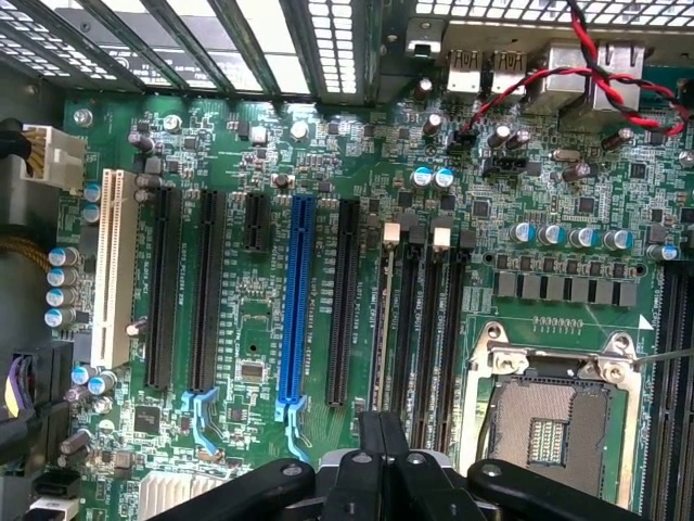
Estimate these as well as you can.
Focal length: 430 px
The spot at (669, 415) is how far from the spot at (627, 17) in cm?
Roughly 16.2 centimetres.
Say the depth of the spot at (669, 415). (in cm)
Roughly 18.5 centimetres.
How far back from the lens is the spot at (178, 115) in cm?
Roughly 19.4 centimetres.
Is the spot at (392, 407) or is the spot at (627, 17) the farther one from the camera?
The spot at (392, 407).
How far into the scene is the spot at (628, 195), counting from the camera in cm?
Roughly 18.7 centimetres.
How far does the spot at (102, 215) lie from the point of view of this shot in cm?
Roughly 18.1 centimetres.
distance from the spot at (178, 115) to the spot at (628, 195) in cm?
Roughly 20.5 centimetres.
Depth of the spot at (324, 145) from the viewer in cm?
Roughly 19.3 centimetres.
